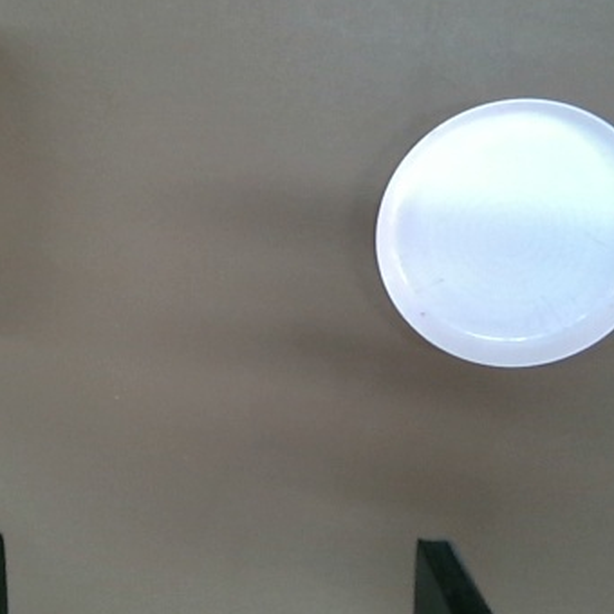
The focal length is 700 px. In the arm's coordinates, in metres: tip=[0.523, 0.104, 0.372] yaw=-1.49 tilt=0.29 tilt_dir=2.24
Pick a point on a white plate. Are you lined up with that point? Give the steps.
White plate: at (520, 235)
Going straight down, the gripper lands at: (364, 246)
Error right in the image ≈ 0.108 m
Error up in the image ≈ 0.012 m
Image right, in the arm's axes = (cos(yaw), sin(yaw)) = (cos(-1.49), sin(-1.49)) = (0.081, -0.997)
Image up, in the arm's axes = (-sin(yaw), cos(yaw)) = (0.997, 0.081)
Move = error right × image right + error up × image up = 0.108 × (0.081, -0.997) + 0.012 × (0.997, 0.081) = (0.021, -0.107) m
Target = tip + move = (0.523, 0.104) + (0.021, -0.107) = (0.544, -0.003) m
Length of the move = √(0.021² + (-0.107)²) = 0.109 m
Lined up (within 0.02 m)? 0.109 ≥ 0.02, so no
